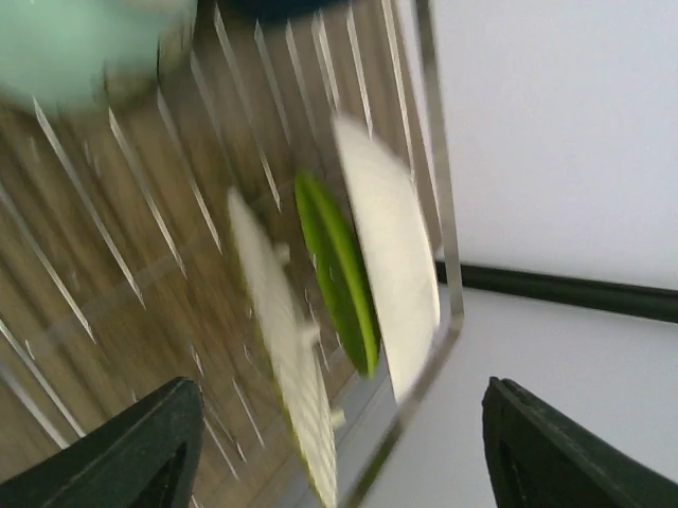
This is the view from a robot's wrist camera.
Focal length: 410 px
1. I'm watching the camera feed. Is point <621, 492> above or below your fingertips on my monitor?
Point <621, 492> appears below the fingertips in the photo.
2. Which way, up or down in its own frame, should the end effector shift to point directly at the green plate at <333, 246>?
The gripper should go down.
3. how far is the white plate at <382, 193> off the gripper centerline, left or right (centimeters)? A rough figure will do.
2 centimeters right.
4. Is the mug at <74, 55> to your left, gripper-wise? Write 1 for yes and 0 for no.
1
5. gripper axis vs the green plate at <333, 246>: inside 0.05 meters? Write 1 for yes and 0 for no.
1
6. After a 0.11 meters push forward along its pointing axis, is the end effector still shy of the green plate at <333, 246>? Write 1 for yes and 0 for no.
1
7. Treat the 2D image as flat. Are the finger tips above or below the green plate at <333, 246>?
The finger tips appear below the green plate at <333, 246> in the 2D image.
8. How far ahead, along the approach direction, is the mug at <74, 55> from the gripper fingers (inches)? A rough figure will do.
Approx. 4 inches.
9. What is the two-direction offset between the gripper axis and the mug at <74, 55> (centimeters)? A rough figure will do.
You'd move 10 centimeters left and 7 centimeters up.
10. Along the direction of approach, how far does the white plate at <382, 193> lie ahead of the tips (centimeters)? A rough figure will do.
Looks like 15 centimeters.
